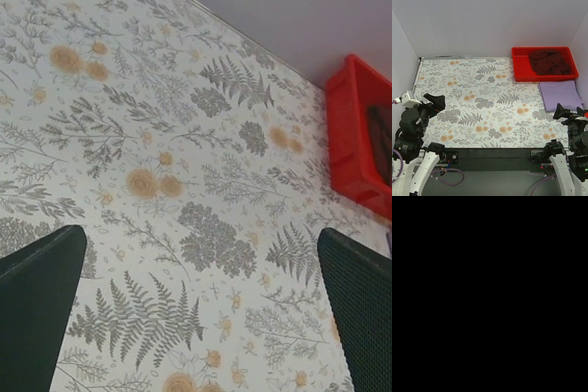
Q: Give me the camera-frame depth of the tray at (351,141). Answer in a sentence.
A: From the lens, the tray at (351,141) is about 69.7 centimetres away.
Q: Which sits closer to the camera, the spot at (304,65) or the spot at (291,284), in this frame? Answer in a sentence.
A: Of the two, the spot at (304,65) and the spot at (291,284), the one nearest the camera is the spot at (291,284).
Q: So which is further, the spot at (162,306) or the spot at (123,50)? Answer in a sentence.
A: Of the spot at (162,306) and the spot at (123,50), the more distant from the viewpoint is the spot at (123,50).
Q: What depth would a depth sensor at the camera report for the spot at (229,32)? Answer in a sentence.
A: The distance from the camera to the spot at (229,32) is 71.3 centimetres.
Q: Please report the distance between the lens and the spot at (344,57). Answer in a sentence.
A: The estimated depth of the spot at (344,57) from the camera is 79.2 centimetres.
